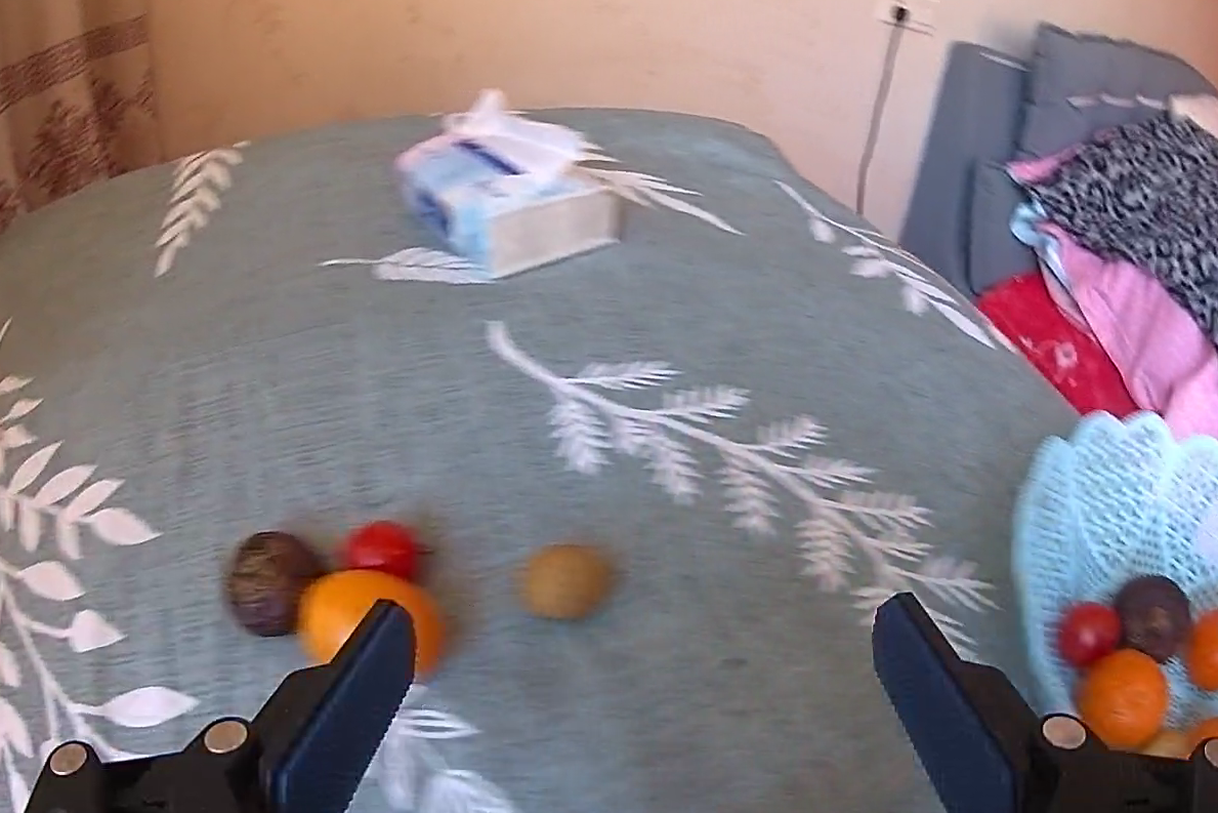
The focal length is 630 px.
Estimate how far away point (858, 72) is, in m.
1.218
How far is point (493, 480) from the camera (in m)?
0.248
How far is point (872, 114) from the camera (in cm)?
130.5
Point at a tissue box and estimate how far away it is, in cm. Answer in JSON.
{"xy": [508, 203], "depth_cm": 32.7}
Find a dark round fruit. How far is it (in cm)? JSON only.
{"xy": [265, 582], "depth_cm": 17.8}
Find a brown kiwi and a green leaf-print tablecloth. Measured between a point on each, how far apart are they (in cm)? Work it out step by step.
Brown kiwi: pixel (562, 582), depth ≈ 19.9 cm
Green leaf-print tablecloth: pixel (466, 388), depth ≈ 28.4 cm
Offset in the image plane ≈ 8.9 cm
Depth offset = 28.4 − 19.9 = 8.5 cm
Total distance = √(offset in the image plane² + depth offset²) = √(8.9² + 8.5²) = 12.3 cm
